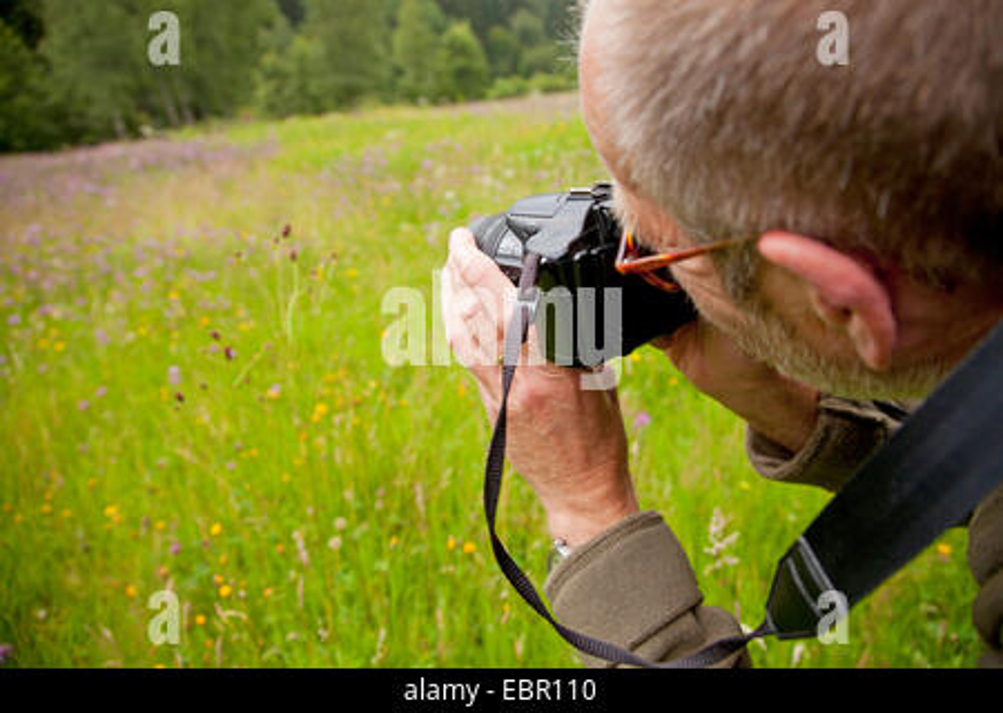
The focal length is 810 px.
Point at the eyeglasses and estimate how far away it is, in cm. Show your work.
Pixel: (663, 259)
Edges: (616, 266), (754, 239)
Span in pixels = √((754 - 616)² + (266 - 239)²) = 141 px
Real span ≈ 8.1 cm
Distance from the camera = focal length × real span / span in pixels = 810 × 8.1 / 141 = 46.5 cm
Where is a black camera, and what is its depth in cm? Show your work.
Pixel: (580, 277)
Edges: (513, 206), (643, 344)
Span in pixels = √((643 - 513)² + (344 - 206)²) = 190 px
Real span ≈ 12.2 cm
Distance from the camera = focal length × real span / span in pixels = 810 × 12.2 / 190 = 52.0 cm
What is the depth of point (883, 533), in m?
0.386
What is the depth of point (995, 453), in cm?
35.0
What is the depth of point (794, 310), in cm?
41.6
